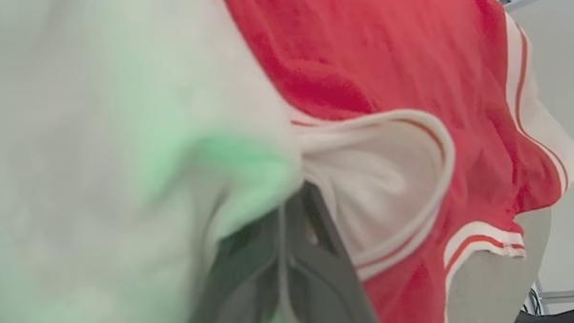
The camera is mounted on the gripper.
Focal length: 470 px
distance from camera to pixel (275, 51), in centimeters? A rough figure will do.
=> Along the camera's viewing axis, pixel (275, 51) is 12cm out.
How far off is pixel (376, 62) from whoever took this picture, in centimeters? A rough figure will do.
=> Pixel (376, 62) is at a depth of 16cm.
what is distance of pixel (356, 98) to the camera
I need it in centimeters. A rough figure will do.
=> The range from the camera to pixel (356, 98) is 14cm.
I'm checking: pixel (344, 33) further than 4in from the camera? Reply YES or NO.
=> YES.
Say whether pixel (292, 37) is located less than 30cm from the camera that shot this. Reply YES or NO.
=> YES.
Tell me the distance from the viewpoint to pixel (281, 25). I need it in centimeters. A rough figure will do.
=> Relative to the camera, pixel (281, 25) sits at a depth of 13cm.
